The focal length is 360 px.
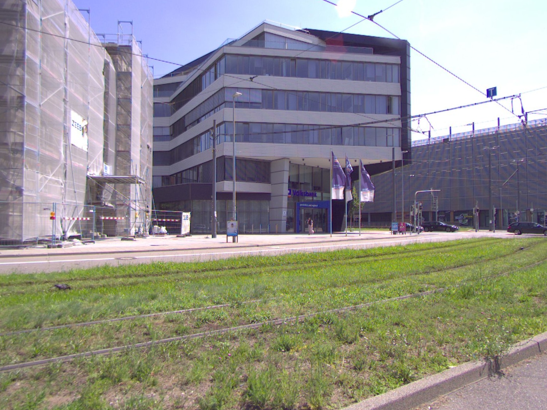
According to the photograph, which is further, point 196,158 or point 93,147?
point 196,158

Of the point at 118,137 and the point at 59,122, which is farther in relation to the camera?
the point at 118,137

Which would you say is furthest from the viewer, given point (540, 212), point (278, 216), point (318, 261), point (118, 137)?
point (540, 212)

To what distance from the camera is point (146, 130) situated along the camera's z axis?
3401 centimetres

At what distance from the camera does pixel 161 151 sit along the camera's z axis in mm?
55596

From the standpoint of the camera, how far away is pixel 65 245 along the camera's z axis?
1617cm

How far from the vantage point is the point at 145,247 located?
1631 cm

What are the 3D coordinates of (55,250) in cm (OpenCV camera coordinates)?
(-882, 175, 1427)

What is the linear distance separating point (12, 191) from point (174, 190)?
27246mm

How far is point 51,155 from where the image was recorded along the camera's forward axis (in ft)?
59.5

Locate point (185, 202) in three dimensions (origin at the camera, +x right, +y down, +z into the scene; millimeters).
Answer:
(-10344, -306, 42111)

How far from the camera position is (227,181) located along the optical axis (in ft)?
131

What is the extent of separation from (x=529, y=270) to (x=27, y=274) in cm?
1301

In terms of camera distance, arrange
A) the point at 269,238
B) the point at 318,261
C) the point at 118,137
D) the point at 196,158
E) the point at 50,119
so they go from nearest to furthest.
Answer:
the point at 318,261
the point at 50,119
the point at 269,238
the point at 118,137
the point at 196,158

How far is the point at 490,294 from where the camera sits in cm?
703

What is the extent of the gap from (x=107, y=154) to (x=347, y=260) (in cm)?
2387

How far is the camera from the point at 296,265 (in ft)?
35.9

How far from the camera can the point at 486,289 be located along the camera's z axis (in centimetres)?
716

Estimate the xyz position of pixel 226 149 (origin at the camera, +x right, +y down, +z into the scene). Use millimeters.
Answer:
(-5224, -5908, 39740)

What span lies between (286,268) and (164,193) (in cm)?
3762

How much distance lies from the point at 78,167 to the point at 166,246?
944 cm

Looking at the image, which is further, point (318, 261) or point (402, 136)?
point (402, 136)

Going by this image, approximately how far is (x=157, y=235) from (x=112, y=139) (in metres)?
8.34
